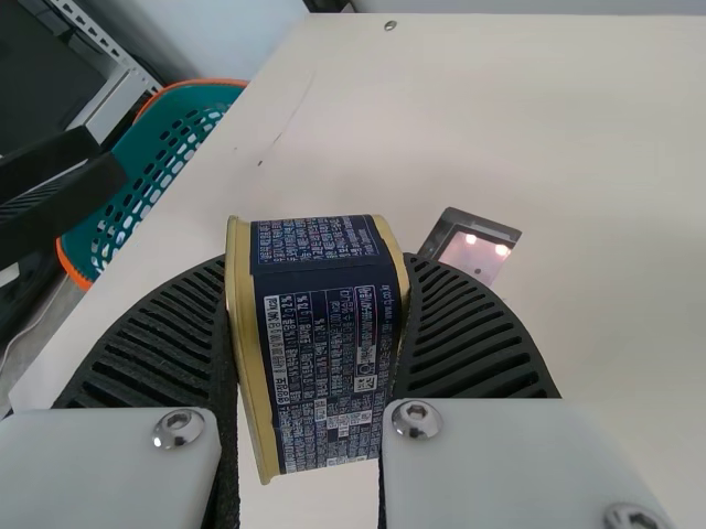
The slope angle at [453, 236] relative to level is 1 degree.
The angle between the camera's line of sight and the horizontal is 51 degrees.
